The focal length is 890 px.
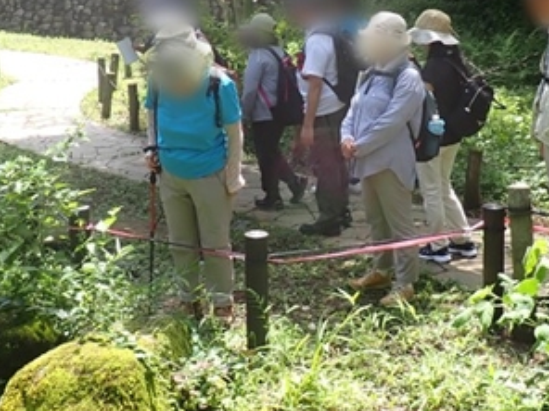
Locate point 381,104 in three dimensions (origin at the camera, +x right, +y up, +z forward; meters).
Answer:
(0.59, 0.56, 4.89)

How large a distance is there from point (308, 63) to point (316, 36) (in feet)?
0.86

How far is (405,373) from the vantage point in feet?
14.5

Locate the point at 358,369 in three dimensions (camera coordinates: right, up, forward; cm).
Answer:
(41, -79, 449)

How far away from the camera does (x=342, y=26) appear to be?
22.0 feet

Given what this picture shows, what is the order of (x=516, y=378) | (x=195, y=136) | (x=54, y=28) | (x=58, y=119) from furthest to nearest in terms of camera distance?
(x=54, y=28), (x=58, y=119), (x=195, y=136), (x=516, y=378)

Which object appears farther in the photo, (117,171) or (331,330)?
(117,171)

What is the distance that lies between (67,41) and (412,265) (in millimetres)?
17553

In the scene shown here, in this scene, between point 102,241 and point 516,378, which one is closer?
point 516,378

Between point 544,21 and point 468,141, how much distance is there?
4.52 m

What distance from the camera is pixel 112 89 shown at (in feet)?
39.5

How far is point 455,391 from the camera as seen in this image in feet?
13.5

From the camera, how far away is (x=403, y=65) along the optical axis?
4893mm

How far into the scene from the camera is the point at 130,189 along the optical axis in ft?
27.5

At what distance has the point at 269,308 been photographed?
5.10 metres

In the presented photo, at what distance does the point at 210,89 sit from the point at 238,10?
12581 mm

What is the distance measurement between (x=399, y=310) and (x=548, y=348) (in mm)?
1575

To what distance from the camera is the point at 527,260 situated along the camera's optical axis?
12.3 feet

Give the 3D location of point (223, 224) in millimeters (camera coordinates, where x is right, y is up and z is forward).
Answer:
(-289, -104, 5110)

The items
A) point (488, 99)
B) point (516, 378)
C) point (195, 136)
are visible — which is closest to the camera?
point (516, 378)

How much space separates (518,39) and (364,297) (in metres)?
9.56

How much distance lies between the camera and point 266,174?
7584mm

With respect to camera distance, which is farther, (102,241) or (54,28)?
(54,28)
